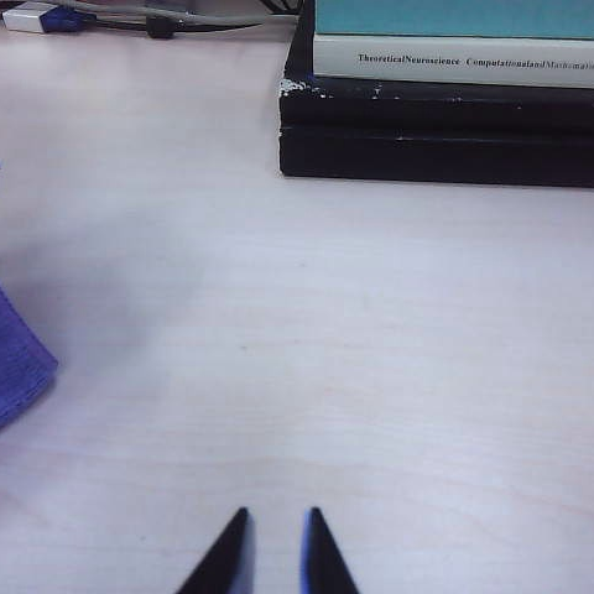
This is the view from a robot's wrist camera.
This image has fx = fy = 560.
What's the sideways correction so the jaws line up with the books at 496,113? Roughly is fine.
Something like 4 inches right.
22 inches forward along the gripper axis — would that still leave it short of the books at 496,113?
No.
